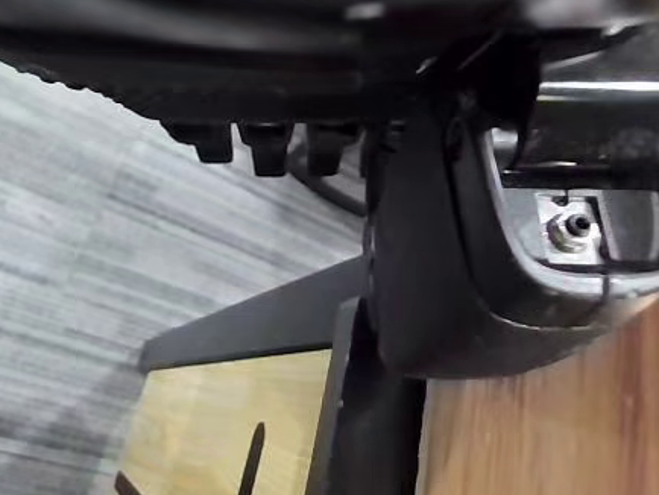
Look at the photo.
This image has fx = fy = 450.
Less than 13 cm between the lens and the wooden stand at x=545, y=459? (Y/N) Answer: Y
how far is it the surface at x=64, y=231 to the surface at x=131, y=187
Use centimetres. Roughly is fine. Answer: That's roughly 12 cm.
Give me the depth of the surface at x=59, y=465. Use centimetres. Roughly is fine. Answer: The depth is 55 cm.
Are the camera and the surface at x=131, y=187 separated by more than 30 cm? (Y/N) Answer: Y
